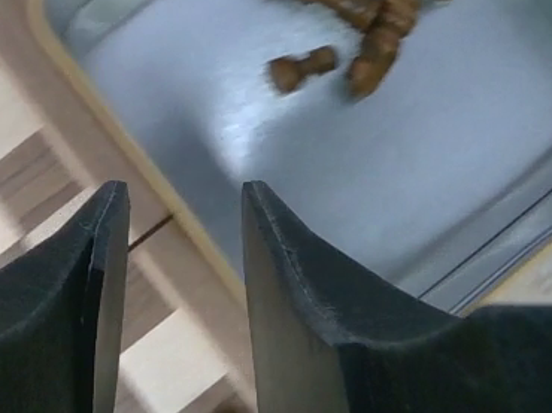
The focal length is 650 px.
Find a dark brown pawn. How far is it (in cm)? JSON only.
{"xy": [291, 69], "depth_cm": 26.1}
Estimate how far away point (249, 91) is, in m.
0.273
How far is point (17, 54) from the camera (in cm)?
25.4
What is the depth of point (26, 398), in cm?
5.7
